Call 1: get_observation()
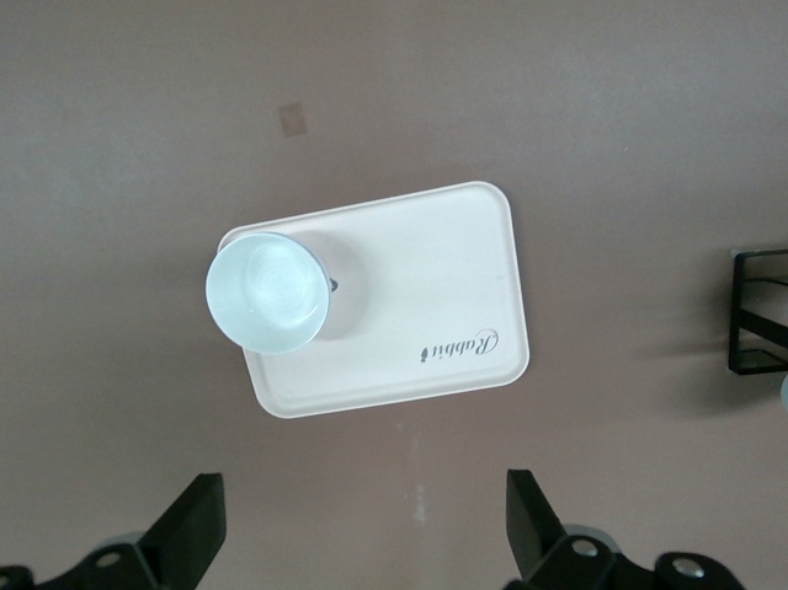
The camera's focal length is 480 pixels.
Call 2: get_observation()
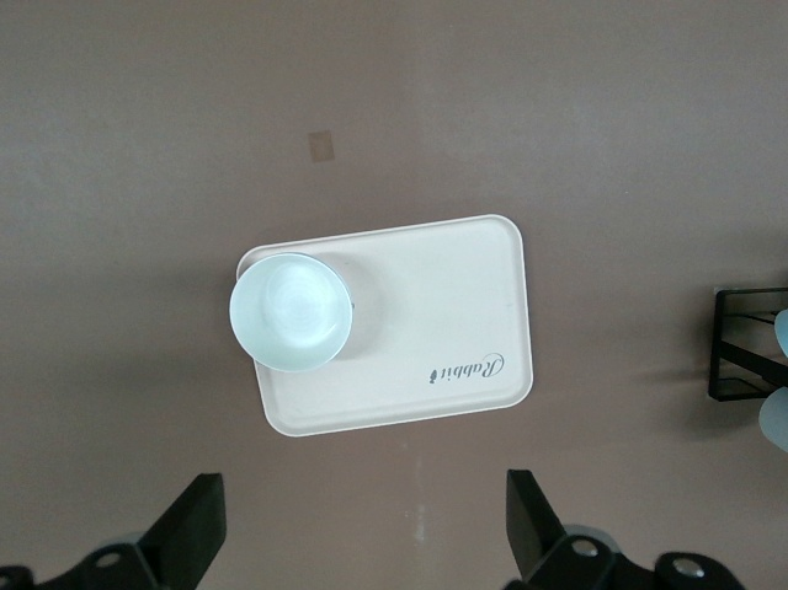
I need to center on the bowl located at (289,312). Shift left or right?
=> left
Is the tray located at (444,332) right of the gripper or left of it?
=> right
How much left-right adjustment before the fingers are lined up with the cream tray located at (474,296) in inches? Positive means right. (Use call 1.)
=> +3.6
